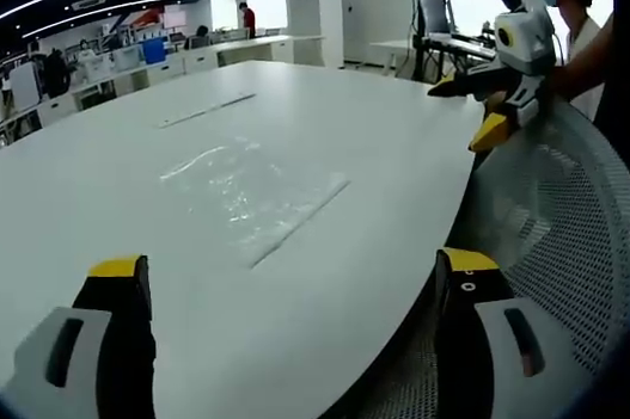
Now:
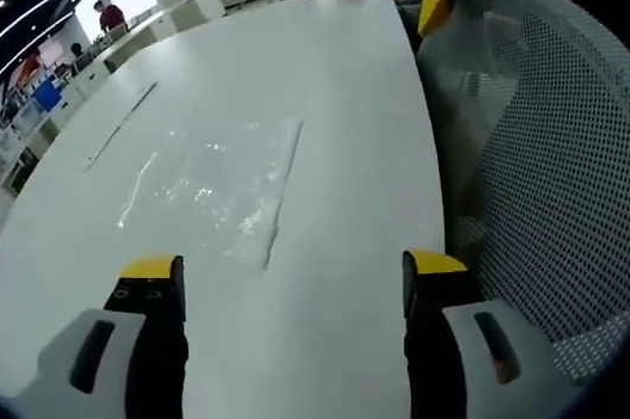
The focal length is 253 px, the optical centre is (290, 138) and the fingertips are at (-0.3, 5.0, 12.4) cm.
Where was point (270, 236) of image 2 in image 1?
[270, 248]
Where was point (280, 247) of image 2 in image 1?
[275, 260]
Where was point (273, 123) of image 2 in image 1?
[324, 171]
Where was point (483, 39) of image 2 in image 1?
[529, 176]
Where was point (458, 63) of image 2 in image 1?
[510, 194]
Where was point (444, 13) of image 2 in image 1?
[500, 137]
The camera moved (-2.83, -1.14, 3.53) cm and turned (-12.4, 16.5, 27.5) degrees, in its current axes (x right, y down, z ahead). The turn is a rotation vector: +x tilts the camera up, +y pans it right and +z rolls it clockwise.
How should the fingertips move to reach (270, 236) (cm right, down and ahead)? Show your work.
Match in image 1: (270, 248)
Lens distortion: too large to triangulate
Depth by eye ≈ 20.4 cm
Right of the camera ≈ -1.7 cm
Down from the camera ≈ 8.4 cm
Offset = (right, down, depth) − fingertips = (-1.7, 8.4, 20.4) − (-0.3, 5.0, 12.4) = (-1.4, 3.4, 8.0) cm
Between the fingers? no
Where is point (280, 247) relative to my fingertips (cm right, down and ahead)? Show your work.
Match in image 1: (275, 260)
Lens distortion: too large to triangulate
Depth by eye ≈ 19.4 cm
Right of the camera ≈ -0.8 cm
Down from the camera ≈ 8.9 cm
Offset = (right, down, depth) − fingertips = (-0.8, 8.9, 19.4) − (-0.3, 5.0, 12.4) = (-0.5, 3.9, 7.0) cm
Between the fingers? no
